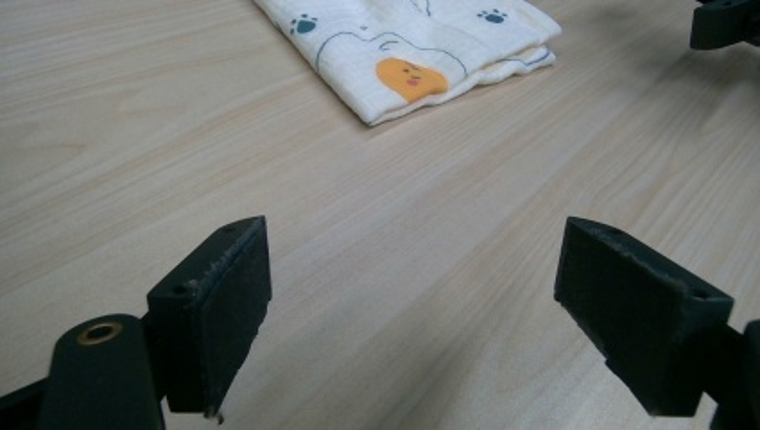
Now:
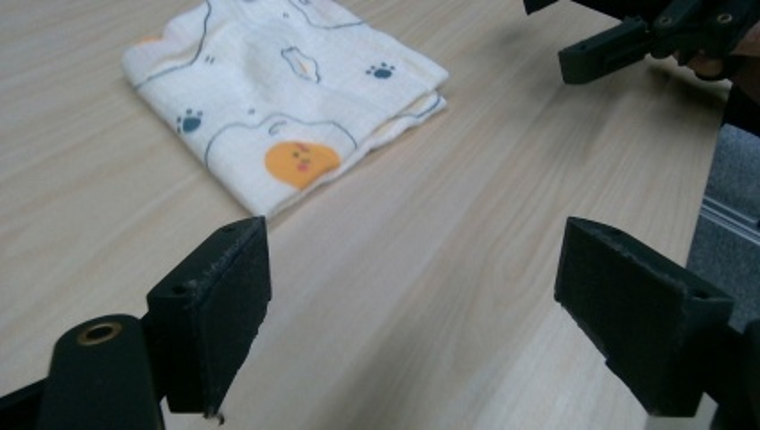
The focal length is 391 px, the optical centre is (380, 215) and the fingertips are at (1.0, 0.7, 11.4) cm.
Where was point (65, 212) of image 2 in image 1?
[176, 84]
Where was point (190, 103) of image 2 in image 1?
[306, 9]
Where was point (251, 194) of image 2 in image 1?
[361, 94]
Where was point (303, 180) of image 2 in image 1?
[412, 94]
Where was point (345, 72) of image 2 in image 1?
[455, 12]
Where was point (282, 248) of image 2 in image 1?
[381, 155]
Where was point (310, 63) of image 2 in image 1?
[422, 1]
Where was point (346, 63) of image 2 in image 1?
[458, 5]
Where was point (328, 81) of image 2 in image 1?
[439, 17]
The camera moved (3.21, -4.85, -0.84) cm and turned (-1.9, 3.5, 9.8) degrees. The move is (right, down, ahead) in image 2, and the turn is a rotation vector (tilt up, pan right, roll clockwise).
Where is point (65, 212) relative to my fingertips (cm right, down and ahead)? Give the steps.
Match in image 1: (176, 84)
Lens distortion: small
Without the rotation = (176, 84) rotated by (1.9, -3.5, -9.8) degrees = (121, 105)
Shift in y = 105 - 212 = -107 px
Pixels from centre = 105 - 215 = -110 px
Depth = (focal length * move down - pixels from centre * move ahead) / shift = (391 * (-4.85) - (-110) * (-0.84)) / (-107) = (-1896.35 - 92.4) / (-107) = -1988.75 / (-107) = 18.6 cm
Right of the camera: about -15.2 cm
Down from the camera: about -0.1 cm
From the fingertips = (right, down, depth) - fingertips = (-15.2, -0.1, 18.6) - (1.0, 0.7, 11.4) = (-16.2, -0.8, 7.2) cm
Is that point where the fingertips would close? no
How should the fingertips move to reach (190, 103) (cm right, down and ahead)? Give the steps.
Match in image 1: (306, 9)
Lens distortion: small
Without the rotation = (306, 9) rotated by (1.9, -3.5, -9.8) degrees = (243, 7)
Shift in y = 7 - 103 = -96 px
Pixels from centre = 7 - 215 = -208 px
Depth = (focal length * move down - pixels from centre * move ahead) / shift = (391 * (-4.85) - (-208) * (-0.84)) / (-96) = (-1896.35 - 174.72) / (-96) = -2071.07 / (-96) = 21.6 cm
Right of the camera = (x - centre x) * depth / focal length = (190 - 380) * 21.6 / 391 = -10.5 cm
Down from the camera = (y - centre y) * depth / focal length = (103 - 215) * 21.6 / 391 = -6.2 cm
From the fingertips = (right, down, depth) - fingertips = (-10.5, -6.2, 21.6) - (1.0, 0.7, 11.4) = (-11.5, -6.9, 10.2) cm
Is that point where the fingertips would close? no
